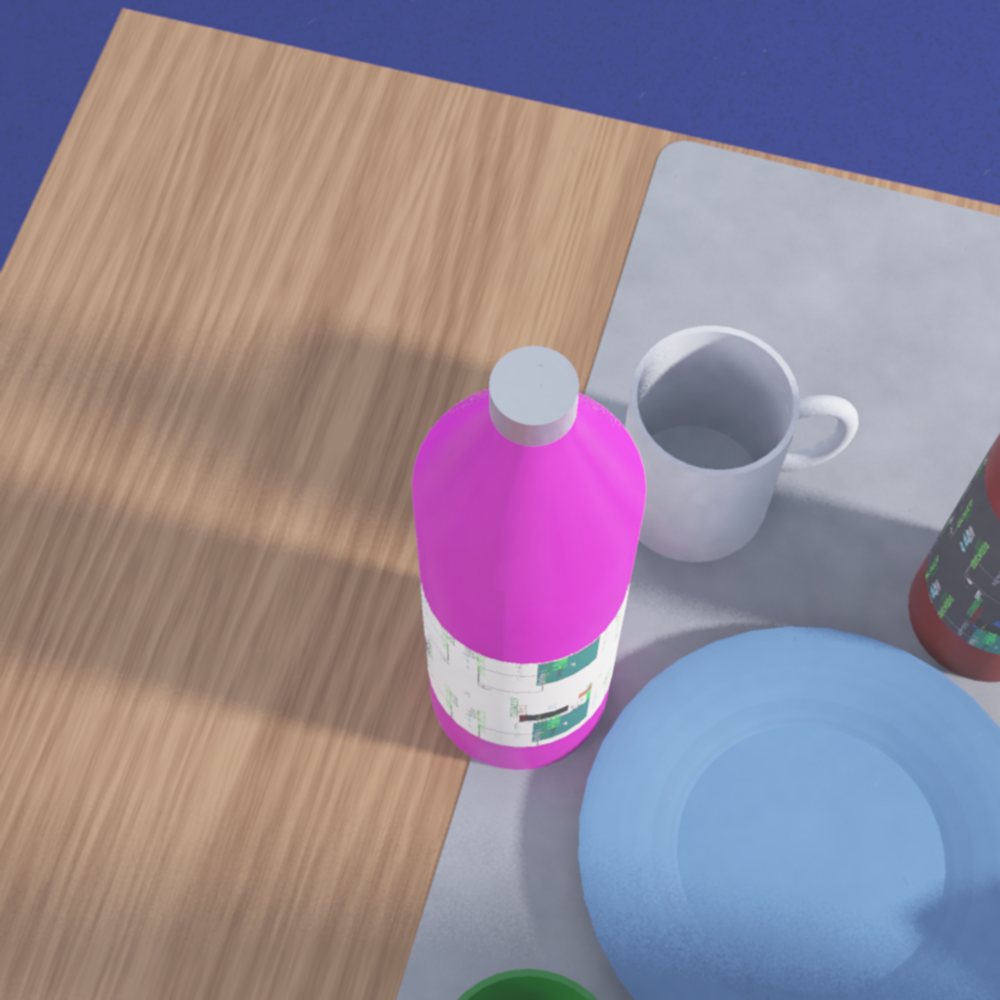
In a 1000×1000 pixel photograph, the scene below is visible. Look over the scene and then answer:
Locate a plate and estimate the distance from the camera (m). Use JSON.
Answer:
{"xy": [797, 827], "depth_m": 0.831}

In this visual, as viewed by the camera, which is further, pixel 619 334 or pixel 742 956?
pixel 619 334

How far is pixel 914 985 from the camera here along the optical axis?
2.613 ft

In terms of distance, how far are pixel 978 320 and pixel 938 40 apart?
1.186 meters

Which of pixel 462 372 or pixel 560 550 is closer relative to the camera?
pixel 560 550

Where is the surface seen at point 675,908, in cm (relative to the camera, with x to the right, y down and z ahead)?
(8.2, 19.1, 81.2)

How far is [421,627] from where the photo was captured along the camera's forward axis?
0.877 meters

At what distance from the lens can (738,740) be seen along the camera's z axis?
2.783 feet

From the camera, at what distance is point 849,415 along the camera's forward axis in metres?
0.840

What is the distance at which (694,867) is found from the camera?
0.822 meters

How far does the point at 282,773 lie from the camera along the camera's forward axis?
2.773 ft

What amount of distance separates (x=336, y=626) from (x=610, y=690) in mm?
141

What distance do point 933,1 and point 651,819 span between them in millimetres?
1497

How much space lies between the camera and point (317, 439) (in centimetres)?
92.1

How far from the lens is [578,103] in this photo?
1.986m

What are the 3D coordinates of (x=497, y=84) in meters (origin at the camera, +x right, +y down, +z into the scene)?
(-0.003, -0.477, 1.997)

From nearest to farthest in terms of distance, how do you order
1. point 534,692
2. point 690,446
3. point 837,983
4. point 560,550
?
point 560,550, point 534,692, point 837,983, point 690,446

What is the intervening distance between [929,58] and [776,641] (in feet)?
4.414
